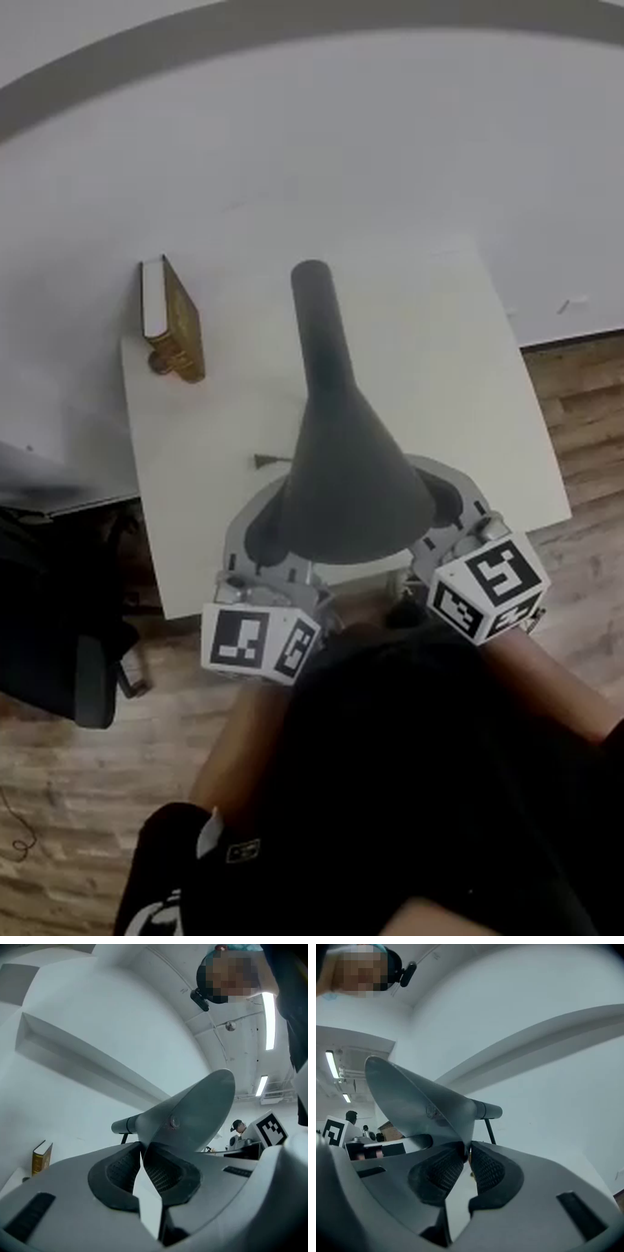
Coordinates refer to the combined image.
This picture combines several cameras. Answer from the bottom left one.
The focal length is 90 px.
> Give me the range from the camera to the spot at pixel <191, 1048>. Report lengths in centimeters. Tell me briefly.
Seen from the camera, the spot at pixel <191, 1048> lies at a depth of 132.4 centimeters.
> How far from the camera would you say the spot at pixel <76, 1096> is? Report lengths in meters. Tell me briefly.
Looking through the camera, the spot at pixel <76, 1096> is about 0.382 meters away.
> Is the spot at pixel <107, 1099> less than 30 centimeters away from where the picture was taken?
nope
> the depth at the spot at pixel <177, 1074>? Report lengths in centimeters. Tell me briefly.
The camera sees the spot at pixel <177, 1074> at a depth of 84.0 centimeters.
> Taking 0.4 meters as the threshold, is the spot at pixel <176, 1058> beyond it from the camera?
yep
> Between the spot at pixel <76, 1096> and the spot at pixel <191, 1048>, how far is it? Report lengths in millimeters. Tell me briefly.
Straight-line distance, the spot at pixel <191, 1048> to the spot at pixel <76, 1096>: 1599 millimeters.
